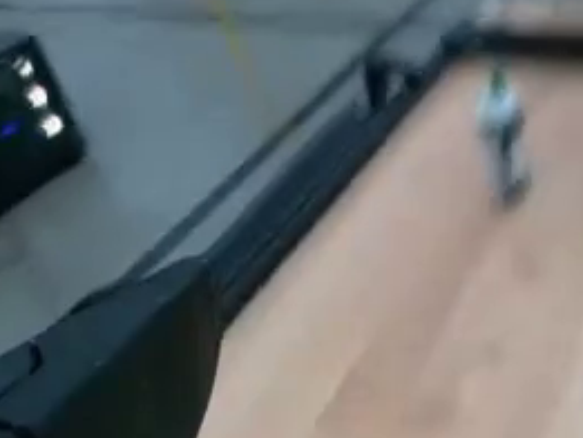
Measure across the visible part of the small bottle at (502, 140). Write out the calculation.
True size ≈ 11.8 cm
Endpoints: (495, 68), (509, 203)
Size in the image = √((509 − 495)² + (203 − 68)²) = 136 px
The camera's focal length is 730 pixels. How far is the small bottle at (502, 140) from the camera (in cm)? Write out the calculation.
Distance = focal length × true size ÷ size in the image = 730 × 11.8 ÷ 136 = 63.3 cm
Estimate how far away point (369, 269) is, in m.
0.589
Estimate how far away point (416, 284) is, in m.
0.564
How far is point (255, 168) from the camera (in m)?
2.284
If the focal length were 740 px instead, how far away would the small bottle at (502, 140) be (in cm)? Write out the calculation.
Distance = focal length × true size ÷ size in the image = 740 × 11.8 ÷ 136 = 64.2 cm
